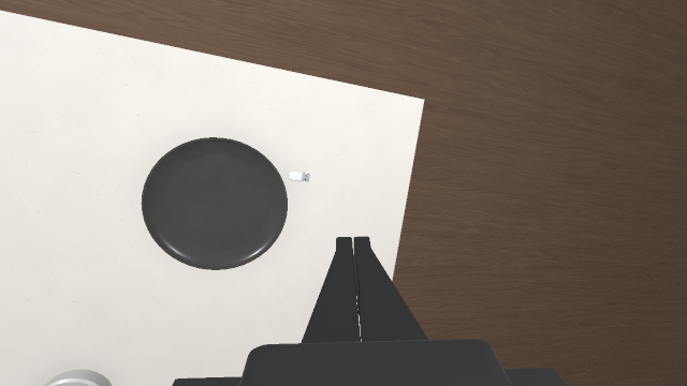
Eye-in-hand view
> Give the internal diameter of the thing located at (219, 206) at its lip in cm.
18.9
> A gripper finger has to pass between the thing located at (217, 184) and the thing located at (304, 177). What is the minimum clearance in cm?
1.2
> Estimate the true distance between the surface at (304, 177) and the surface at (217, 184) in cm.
12.6
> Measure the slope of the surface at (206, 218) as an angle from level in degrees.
0
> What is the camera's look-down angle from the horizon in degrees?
72
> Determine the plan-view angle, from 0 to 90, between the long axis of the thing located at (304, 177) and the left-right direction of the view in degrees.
10
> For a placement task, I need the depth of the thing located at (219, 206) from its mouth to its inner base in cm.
1.5
